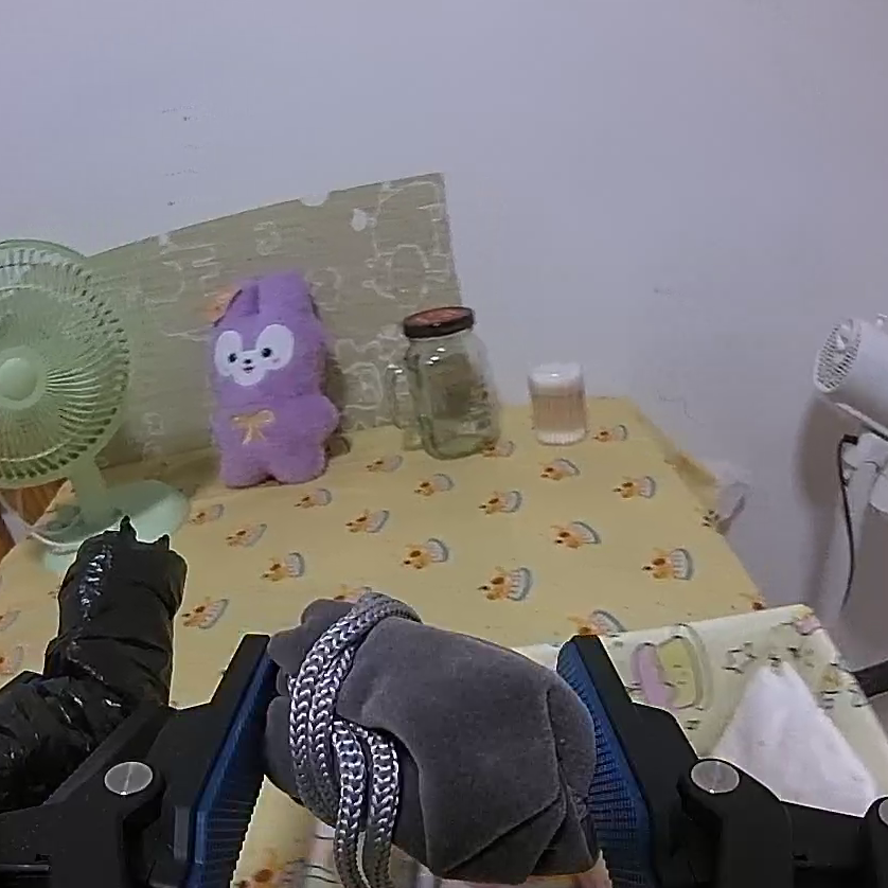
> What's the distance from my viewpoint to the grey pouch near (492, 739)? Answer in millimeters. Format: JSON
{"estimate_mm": 77}
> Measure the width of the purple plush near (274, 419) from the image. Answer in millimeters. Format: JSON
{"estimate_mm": 117}
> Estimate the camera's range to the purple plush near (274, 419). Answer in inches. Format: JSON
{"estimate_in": 25.4}
